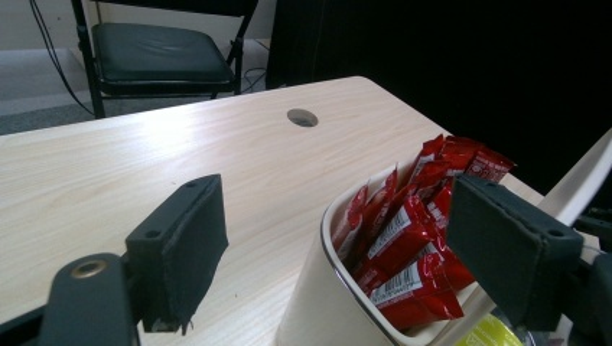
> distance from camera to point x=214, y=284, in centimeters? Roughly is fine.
about 26 centimeters
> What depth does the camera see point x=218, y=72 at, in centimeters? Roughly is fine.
about 101 centimeters
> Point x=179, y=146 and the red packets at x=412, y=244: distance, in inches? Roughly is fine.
about 12 inches
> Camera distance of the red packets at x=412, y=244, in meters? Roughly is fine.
about 0.15 meters
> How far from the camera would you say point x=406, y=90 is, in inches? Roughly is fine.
about 46 inches
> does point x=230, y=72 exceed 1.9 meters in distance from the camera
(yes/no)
no
